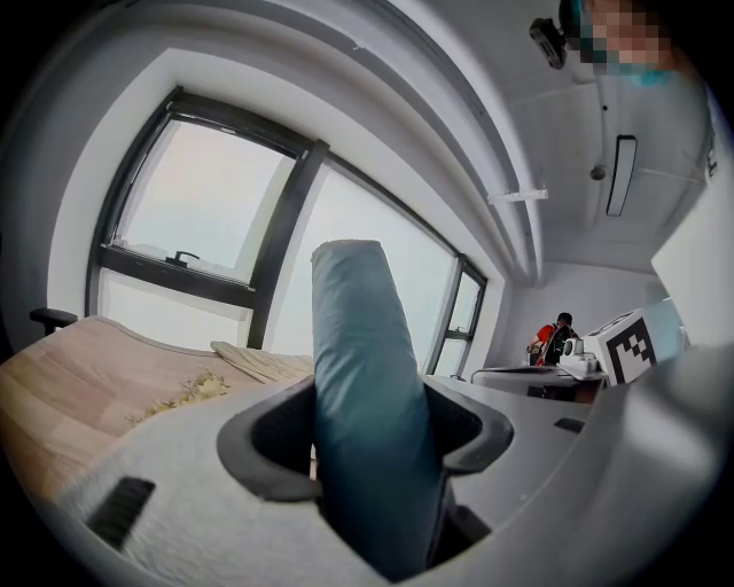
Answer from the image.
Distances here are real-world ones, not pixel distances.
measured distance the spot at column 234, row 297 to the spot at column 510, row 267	3.10 m.
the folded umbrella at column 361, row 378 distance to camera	0.08 m.
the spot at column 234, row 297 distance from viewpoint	0.68 m.
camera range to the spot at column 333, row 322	0.10 m.
